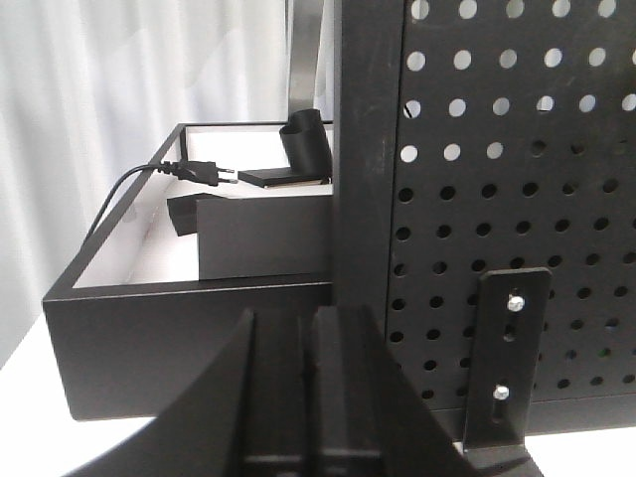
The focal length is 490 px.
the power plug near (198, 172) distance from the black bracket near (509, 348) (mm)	283
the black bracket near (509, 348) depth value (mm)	206
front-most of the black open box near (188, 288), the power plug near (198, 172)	black open box
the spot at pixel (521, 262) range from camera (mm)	197
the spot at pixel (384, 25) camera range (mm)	157
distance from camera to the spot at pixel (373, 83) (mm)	163
